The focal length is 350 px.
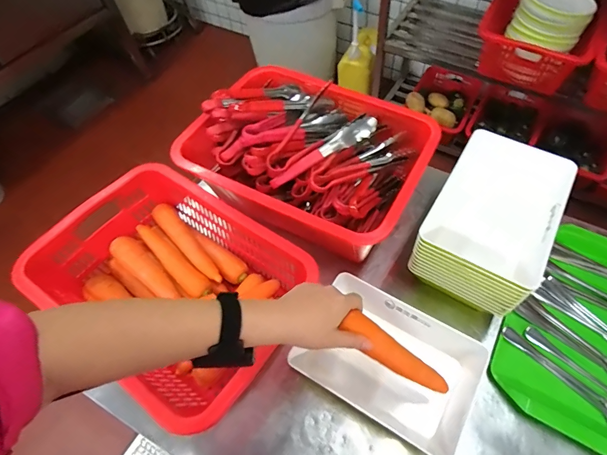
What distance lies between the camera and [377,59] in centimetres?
159.7

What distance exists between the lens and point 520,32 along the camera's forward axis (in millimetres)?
1212

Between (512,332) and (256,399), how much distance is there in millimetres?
488

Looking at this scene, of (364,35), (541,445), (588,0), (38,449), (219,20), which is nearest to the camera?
(541,445)

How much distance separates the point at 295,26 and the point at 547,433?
1.76 m

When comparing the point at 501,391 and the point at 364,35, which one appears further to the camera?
the point at 364,35

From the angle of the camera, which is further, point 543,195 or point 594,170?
point 594,170

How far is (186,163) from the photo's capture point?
29.63 inches

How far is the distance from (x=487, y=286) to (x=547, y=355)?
19.1 cm

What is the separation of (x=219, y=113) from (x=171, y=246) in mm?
281

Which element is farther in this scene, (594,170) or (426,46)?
(426,46)

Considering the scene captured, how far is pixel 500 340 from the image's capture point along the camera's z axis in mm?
634

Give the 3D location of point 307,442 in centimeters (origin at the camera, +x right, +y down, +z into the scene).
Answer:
(0.9, 35.8, 59.5)

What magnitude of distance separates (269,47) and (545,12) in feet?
3.87

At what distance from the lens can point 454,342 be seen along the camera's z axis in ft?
1.93

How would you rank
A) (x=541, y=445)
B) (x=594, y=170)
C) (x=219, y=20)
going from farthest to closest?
1. (x=219, y=20)
2. (x=594, y=170)
3. (x=541, y=445)

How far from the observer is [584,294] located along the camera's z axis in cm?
65.4

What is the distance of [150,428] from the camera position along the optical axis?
0.64 meters

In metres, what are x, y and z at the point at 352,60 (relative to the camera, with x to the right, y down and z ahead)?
(0.235, -0.792, 1.663)

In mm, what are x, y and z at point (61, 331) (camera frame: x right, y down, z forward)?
(-195, 85, 310)

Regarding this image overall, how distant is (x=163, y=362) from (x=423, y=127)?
24.17 inches

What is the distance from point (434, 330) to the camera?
24.01 inches

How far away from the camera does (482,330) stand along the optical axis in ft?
2.15
